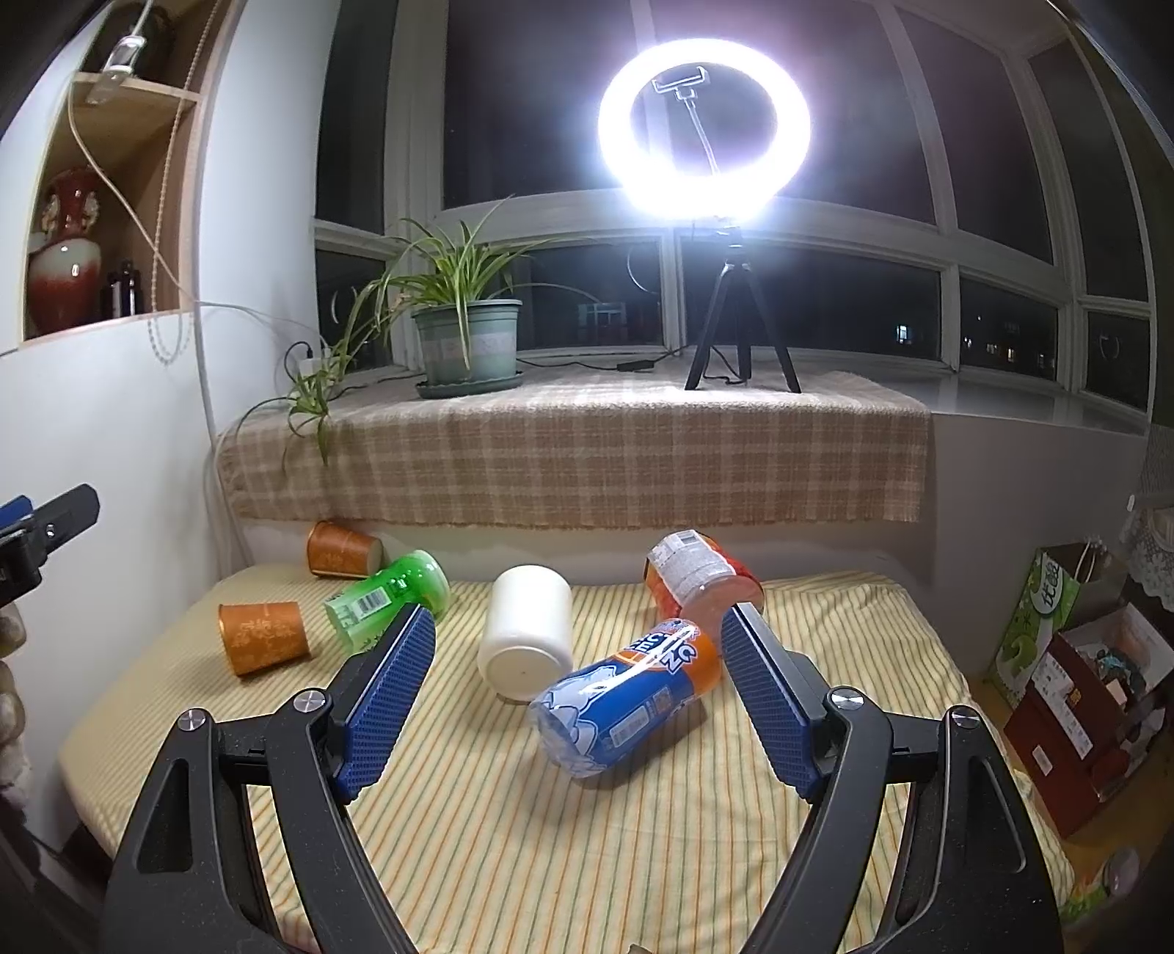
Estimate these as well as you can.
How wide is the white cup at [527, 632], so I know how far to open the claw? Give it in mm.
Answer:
67mm
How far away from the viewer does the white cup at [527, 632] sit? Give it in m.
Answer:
0.305m
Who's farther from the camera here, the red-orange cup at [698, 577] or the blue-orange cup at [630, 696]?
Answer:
the red-orange cup
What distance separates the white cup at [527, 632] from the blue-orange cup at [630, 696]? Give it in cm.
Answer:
9.0cm
